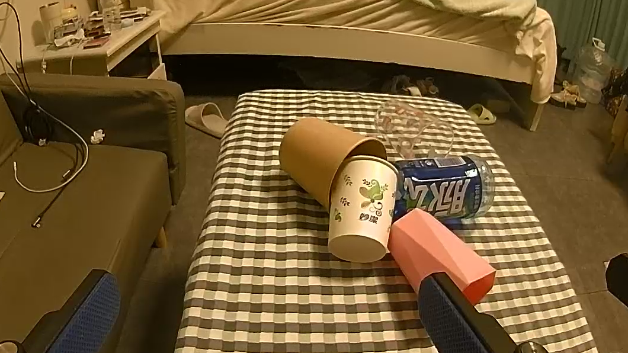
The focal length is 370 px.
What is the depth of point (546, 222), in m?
1.011
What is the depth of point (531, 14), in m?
1.149
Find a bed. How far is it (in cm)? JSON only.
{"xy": [341, 2], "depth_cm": 129.4}
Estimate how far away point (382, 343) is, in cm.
25.9
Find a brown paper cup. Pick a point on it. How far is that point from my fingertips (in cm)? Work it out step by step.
Where the fingertips would meet: at (267, 265), depth ≈ 13.1 cm
Brown paper cup: at (323, 153), depth ≈ 34.0 cm
Forward = object depth − fingertip depth = 34.0 − 13.1 = 20.9 cm
Right of the fingertips ≈ 5.2 cm
Down from the fingertips ≈ -5.0 cm
Distance = √(forward² + right² + down²) = √(20.9² + 5.2² + (-5.0)²) = 22.1 cm
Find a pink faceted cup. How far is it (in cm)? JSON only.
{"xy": [439, 254], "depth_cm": 26.5}
